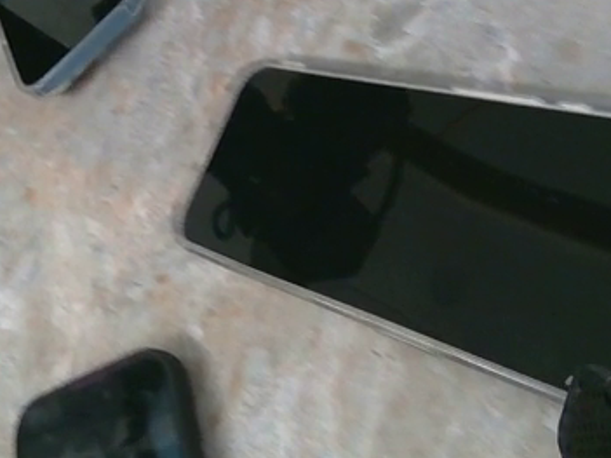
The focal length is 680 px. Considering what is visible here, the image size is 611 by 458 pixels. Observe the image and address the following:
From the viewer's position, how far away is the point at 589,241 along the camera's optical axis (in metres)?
0.176

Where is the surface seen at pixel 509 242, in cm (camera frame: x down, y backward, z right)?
(0.3, -18.6, 5.2)

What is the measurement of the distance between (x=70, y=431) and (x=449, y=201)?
14.8 centimetres

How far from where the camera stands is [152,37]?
0.290 meters

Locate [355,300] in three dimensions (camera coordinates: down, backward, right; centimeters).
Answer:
(2.0, -20.1, 1.4)

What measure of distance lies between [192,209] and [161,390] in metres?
0.062

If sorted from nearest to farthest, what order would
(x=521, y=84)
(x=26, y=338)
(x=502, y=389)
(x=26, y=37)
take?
1. (x=502, y=389)
2. (x=521, y=84)
3. (x=26, y=338)
4. (x=26, y=37)

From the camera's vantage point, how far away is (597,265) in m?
0.174

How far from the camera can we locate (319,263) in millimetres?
209

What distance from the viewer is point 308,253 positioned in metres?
0.212

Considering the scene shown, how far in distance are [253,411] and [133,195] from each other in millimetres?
100

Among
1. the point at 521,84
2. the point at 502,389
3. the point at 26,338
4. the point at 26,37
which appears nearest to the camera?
the point at 502,389

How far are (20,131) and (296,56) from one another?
149 mm

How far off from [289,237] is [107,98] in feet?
0.416

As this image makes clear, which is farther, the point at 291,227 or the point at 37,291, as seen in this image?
the point at 37,291

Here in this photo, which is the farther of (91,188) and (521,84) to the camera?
(91,188)

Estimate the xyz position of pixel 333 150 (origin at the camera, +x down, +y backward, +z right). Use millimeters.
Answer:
(-25, -219, 9)

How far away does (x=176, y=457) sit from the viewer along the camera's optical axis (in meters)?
0.212

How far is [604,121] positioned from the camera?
0.183 meters

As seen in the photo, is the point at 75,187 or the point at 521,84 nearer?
the point at 521,84

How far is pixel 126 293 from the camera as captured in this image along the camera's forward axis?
0.254 metres

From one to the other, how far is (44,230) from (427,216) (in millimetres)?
169

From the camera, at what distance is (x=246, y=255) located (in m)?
0.223
